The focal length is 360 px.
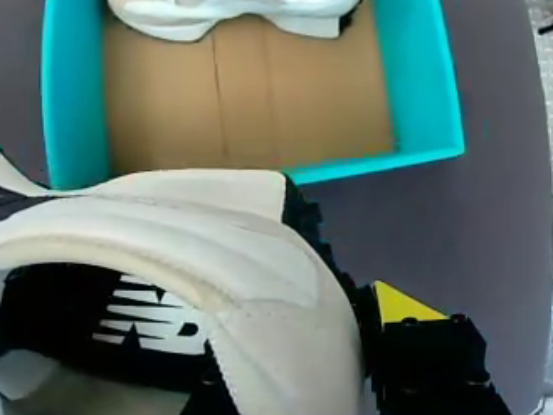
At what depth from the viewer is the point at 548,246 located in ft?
1.635

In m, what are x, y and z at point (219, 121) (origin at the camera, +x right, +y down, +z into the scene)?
(-0.067, -0.096, 0.396)

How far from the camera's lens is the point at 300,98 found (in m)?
0.403

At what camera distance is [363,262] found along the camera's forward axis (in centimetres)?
44.7

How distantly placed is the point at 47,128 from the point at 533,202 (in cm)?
66.3

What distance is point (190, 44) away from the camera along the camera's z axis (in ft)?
1.239

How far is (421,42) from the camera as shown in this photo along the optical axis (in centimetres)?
31.2

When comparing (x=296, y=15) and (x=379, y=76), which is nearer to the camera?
(x=296, y=15)

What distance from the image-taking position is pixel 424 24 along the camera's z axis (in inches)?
11.68

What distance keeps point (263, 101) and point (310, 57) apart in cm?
7.9

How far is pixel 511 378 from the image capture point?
0.528 m

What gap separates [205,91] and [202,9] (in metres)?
0.100

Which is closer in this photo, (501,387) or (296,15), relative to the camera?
(296,15)

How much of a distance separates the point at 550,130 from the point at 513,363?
141.2cm

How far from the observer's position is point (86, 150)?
0.319m

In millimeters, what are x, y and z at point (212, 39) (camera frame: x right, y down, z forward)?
(-82, -193, 380)

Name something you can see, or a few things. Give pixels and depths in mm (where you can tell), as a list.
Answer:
- white sneaker (205, 244)
- teal shoebox (432, 78): 310 mm

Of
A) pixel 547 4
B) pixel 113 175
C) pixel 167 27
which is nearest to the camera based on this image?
pixel 167 27
